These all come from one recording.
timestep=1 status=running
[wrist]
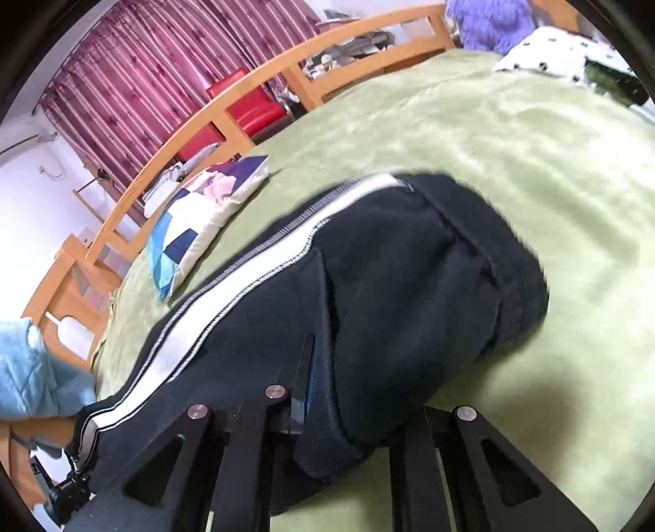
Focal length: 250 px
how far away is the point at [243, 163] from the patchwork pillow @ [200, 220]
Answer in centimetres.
15.3
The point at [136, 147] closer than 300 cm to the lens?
yep
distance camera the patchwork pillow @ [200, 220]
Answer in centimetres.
42.5
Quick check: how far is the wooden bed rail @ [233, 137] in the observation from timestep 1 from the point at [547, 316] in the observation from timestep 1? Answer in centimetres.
87.7
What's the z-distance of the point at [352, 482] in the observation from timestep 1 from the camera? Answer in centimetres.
12.2
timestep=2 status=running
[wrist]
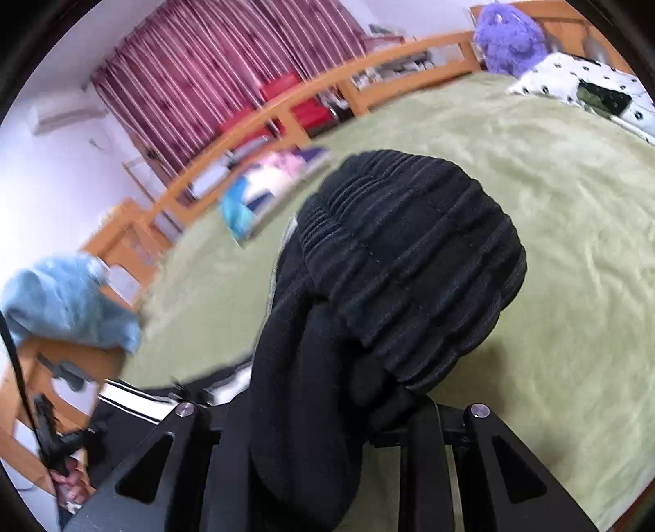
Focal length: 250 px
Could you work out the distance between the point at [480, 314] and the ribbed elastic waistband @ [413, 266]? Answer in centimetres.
2.7
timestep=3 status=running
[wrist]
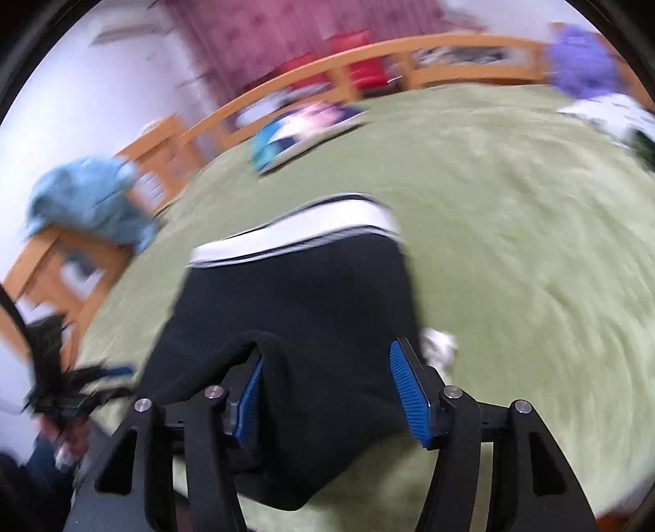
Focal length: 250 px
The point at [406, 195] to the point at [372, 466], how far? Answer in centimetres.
32.8
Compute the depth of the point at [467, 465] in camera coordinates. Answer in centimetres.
4.4
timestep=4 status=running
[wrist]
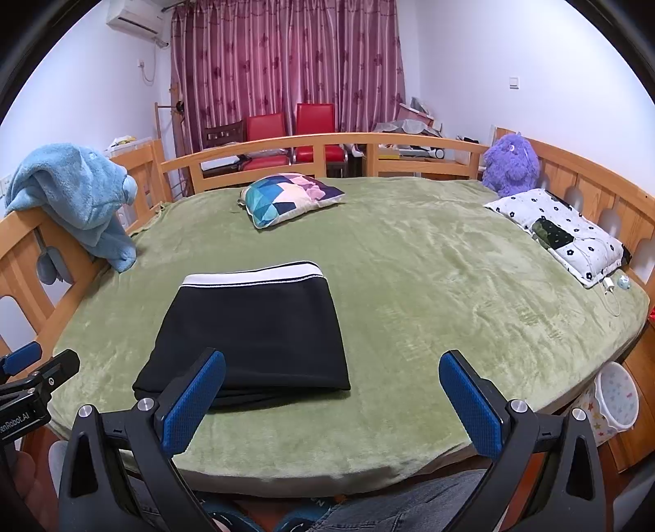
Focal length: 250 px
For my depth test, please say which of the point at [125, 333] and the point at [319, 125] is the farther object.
point at [319, 125]
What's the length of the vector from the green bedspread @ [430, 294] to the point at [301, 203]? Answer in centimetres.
54.3
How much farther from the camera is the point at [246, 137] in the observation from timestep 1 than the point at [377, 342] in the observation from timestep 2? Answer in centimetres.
62.9
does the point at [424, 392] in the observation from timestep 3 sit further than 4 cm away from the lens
yep
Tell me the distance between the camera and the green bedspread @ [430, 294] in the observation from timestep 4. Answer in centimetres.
51.5
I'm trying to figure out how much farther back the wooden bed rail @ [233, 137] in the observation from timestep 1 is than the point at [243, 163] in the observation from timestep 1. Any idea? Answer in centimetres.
21.7
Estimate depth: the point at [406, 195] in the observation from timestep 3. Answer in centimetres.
33.6
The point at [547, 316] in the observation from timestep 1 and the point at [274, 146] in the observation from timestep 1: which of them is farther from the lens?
point at [274, 146] in the observation from timestep 1
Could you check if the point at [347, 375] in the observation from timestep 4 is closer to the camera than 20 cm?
nope
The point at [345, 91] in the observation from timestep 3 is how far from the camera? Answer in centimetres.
81.1
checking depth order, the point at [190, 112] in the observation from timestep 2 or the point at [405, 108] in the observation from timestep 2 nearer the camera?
point at [405, 108] in the observation from timestep 2
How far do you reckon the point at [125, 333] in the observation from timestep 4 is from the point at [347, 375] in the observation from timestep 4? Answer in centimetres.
50.5
